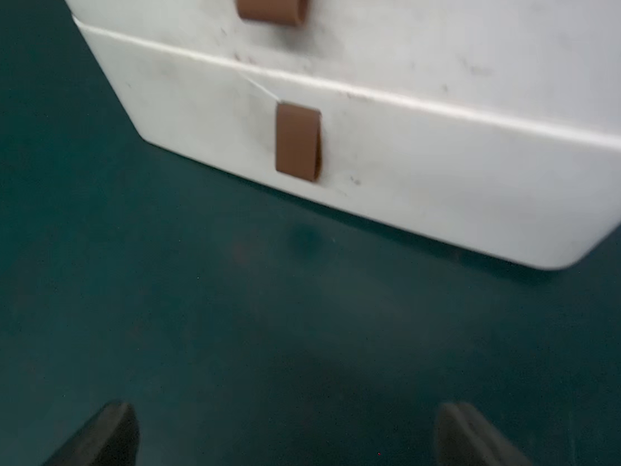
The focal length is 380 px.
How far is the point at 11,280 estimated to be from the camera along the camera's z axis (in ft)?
0.64

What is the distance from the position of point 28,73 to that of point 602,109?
367mm

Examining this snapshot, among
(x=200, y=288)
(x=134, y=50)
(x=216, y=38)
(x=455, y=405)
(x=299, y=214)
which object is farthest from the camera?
(x=299, y=214)

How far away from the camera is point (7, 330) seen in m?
0.18

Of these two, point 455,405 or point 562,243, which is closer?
point 455,405

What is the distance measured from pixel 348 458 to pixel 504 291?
0.11 m

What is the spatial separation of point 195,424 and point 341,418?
64 mm

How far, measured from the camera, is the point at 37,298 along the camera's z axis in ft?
0.62

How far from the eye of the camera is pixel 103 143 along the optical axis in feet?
0.80

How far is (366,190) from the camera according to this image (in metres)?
0.19

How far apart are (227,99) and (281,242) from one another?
77 mm

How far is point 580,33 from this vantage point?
4.14 inches

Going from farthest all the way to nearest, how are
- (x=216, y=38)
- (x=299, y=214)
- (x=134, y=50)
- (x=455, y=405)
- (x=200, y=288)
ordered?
(x=299, y=214) → (x=200, y=288) → (x=134, y=50) → (x=216, y=38) → (x=455, y=405)

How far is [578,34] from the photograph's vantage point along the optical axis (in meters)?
0.11

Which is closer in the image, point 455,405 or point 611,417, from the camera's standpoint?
point 455,405

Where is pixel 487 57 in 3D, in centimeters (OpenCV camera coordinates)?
(5.3, -5.0, 11.8)

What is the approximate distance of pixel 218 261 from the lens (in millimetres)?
203

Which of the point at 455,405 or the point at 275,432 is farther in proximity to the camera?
the point at 275,432

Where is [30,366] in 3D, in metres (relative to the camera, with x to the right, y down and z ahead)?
(-0.137, 0.061, 0.173)

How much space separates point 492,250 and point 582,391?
65 millimetres

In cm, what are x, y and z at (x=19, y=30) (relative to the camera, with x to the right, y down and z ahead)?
(-26.8, -17.4, 31.1)

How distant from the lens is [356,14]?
0.12 metres

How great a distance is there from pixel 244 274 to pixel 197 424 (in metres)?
0.07
